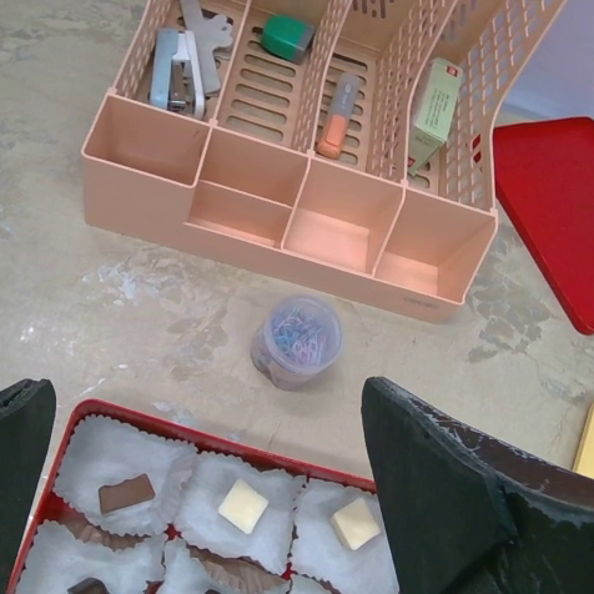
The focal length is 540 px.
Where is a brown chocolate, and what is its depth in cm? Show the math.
Location: (125, 494)
Endpoints: (100, 501), (151, 486)
Apparent span = sqrt((151 - 100)^2 + (501 - 486)^2) = 53 px
Physical span ≈ 3.3 cm
Distance = focal length * physical span / apparent span = 540 * 3.3 / 53 = 33.6 cm
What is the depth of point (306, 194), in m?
0.454
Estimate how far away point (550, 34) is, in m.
0.577
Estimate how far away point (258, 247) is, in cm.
43.3
